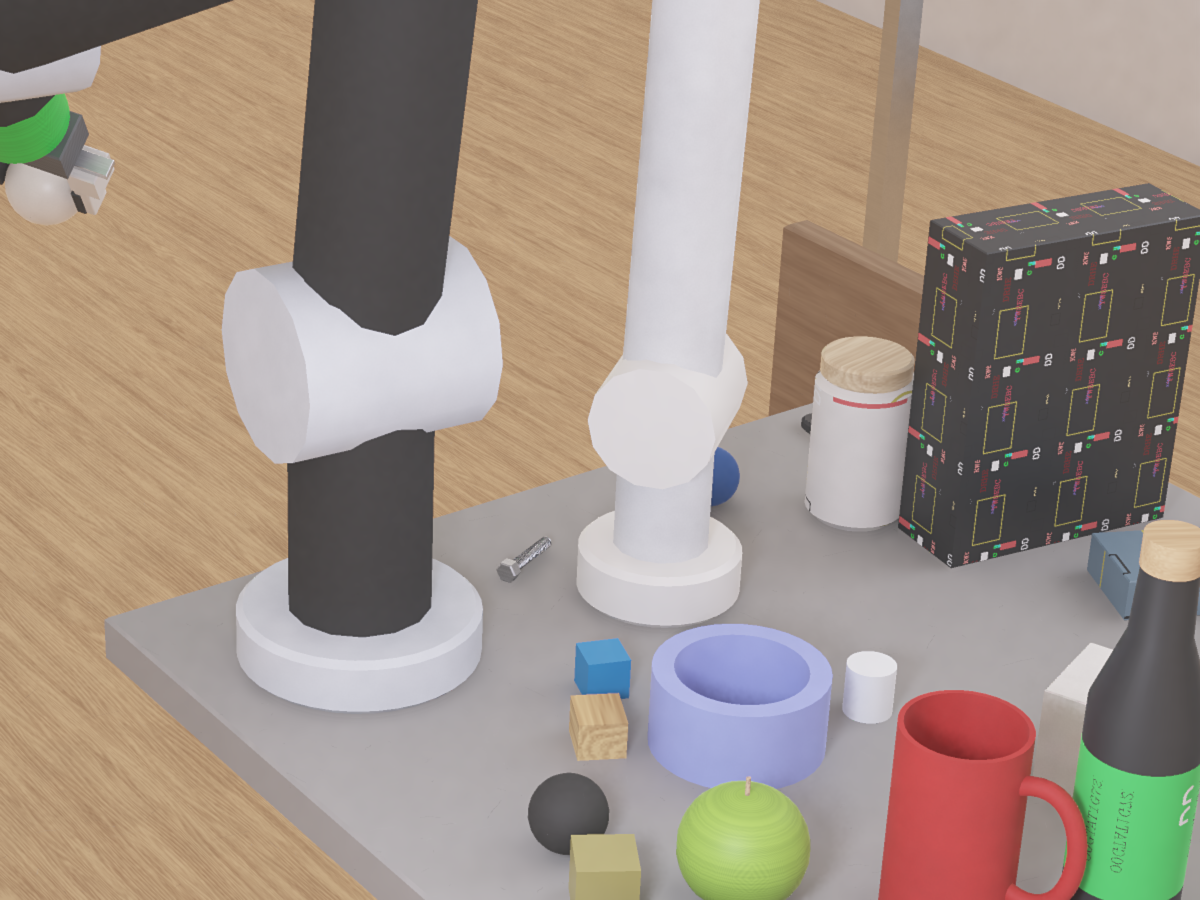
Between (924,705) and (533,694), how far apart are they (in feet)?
0.94

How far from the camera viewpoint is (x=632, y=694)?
1571 millimetres

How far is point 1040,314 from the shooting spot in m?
1.67

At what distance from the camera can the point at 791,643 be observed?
5.041 ft

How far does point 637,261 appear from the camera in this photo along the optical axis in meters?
1.57

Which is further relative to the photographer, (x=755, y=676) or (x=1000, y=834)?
(x=755, y=676)

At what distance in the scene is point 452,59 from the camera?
1381 mm

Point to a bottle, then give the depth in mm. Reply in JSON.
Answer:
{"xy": [1145, 732], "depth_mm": 1295}

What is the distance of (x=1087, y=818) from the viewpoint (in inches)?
52.45

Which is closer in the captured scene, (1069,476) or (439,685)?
(439,685)

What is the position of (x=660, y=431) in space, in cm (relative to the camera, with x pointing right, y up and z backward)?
(3.5, 1.1, -158.9)

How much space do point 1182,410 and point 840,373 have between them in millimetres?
2483

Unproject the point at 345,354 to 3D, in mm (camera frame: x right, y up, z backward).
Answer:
(-136, 51, -1448)

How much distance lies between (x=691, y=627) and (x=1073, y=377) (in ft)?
0.96

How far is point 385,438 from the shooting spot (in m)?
1.50

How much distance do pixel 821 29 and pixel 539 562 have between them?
416.9 cm

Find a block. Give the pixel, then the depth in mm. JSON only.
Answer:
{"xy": [604, 867], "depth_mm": 1359}

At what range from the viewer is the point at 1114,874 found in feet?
4.37

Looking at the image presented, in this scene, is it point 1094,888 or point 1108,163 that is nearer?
point 1094,888
